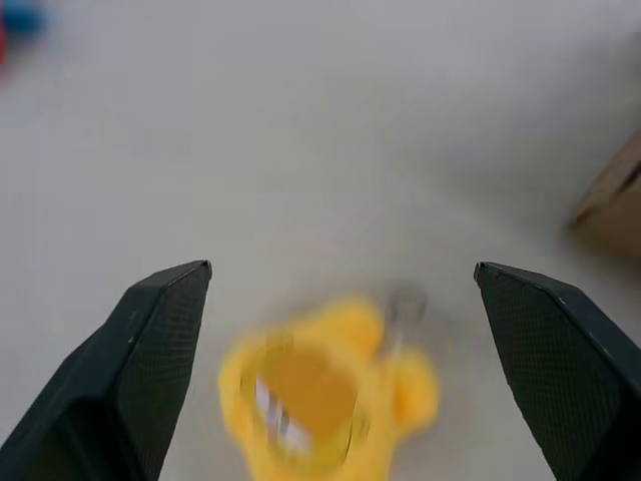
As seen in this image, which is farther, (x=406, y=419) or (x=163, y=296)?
(x=406, y=419)

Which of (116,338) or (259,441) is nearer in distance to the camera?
(116,338)

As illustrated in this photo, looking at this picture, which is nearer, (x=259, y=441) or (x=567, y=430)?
(x=567, y=430)

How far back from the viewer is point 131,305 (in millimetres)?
70

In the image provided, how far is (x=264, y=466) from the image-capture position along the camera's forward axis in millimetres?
158

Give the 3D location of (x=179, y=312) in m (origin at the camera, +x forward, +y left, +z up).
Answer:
(0.081, 0.029, -0.015)

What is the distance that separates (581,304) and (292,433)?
0.407ft

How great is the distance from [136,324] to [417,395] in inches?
5.44

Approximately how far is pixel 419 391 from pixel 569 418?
110 millimetres

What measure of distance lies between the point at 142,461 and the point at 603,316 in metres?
0.082

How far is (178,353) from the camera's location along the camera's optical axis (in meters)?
0.080

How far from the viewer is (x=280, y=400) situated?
6.50 inches

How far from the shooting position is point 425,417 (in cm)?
16.9

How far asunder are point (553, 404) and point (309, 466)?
0.109 m

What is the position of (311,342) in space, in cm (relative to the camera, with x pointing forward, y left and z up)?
(17.9, 0.3, -4.6)

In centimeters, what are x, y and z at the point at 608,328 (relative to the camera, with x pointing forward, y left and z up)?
(6.5, -4.9, -1.5)

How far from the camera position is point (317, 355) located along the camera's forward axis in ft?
0.573

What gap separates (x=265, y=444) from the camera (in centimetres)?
15.9

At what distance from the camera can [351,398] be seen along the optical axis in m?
0.161

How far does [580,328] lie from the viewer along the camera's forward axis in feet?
0.214
